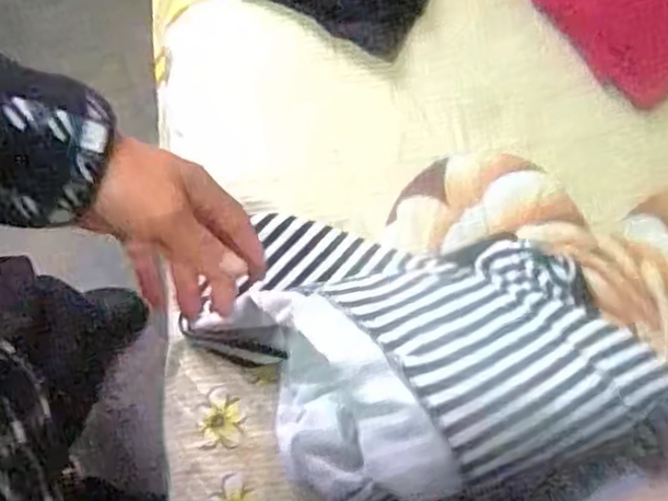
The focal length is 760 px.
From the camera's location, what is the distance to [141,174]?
0.374 meters

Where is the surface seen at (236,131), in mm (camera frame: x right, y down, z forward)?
(-84, -102, 650)

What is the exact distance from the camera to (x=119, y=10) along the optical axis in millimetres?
1402

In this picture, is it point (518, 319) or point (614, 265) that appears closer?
point (518, 319)

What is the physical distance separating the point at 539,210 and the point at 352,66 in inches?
7.81

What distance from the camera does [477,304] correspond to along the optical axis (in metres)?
0.555

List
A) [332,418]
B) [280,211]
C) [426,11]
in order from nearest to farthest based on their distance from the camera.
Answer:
[332,418] → [280,211] → [426,11]

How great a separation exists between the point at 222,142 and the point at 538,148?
0.270m

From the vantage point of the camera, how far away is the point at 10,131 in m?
0.339

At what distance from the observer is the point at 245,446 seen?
572mm

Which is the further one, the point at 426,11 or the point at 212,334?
the point at 426,11

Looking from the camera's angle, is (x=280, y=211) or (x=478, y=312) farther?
(x=280, y=211)

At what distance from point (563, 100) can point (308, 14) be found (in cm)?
23.2

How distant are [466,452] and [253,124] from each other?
0.319 metres

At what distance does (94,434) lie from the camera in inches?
41.74

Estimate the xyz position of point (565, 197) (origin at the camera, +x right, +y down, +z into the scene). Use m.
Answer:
(0.192, -0.044, 0.647)

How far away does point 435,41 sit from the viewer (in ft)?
2.197

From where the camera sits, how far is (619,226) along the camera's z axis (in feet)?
2.117

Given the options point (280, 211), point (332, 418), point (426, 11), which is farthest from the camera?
point (426, 11)

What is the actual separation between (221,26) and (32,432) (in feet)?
1.315

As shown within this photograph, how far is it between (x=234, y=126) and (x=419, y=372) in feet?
0.916

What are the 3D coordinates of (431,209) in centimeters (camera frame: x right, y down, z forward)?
(7.9, -3.4, 63.6)

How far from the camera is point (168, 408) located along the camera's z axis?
602mm
